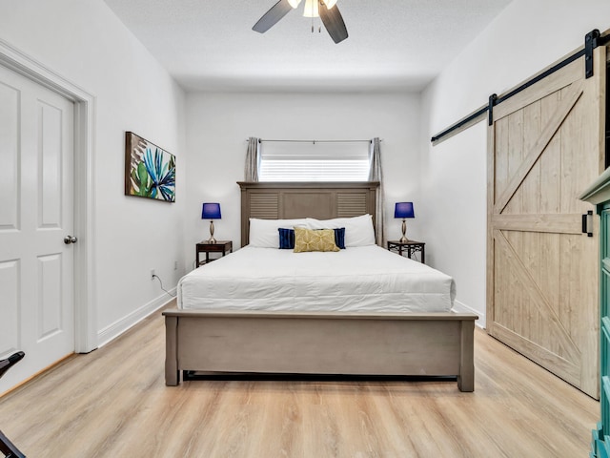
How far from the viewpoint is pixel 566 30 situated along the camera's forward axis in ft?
7.29

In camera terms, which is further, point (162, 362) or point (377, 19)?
point (377, 19)

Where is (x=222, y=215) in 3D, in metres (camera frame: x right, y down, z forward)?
(-1.17, -0.20, 4.82)

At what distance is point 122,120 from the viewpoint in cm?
309

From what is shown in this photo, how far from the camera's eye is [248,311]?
2.03 meters

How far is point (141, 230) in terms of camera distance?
3455 millimetres

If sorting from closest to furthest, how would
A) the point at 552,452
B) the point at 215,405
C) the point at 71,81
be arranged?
1. the point at 552,452
2. the point at 215,405
3. the point at 71,81

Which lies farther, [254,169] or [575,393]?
[254,169]

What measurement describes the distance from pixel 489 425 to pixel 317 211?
332 centimetres

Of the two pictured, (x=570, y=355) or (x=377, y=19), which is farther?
(x=377, y=19)

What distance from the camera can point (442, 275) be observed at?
2119 millimetres

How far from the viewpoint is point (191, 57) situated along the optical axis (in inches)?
147

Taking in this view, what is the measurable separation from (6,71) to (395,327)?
2.70 meters

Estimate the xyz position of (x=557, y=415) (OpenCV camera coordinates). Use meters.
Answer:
(1.32, 0.97, 1.78)

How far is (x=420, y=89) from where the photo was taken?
4688 mm

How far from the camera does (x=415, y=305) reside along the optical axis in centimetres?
205

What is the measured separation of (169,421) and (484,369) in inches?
79.2

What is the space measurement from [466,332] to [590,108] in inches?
59.9

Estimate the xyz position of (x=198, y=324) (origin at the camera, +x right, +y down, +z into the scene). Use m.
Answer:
(-0.64, 0.57, 2.04)

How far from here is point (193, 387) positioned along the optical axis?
2.05 m

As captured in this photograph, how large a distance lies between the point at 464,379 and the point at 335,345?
2.54 ft

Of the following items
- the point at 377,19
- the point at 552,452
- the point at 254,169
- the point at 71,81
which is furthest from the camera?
the point at 254,169

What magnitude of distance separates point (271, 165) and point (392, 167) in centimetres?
173
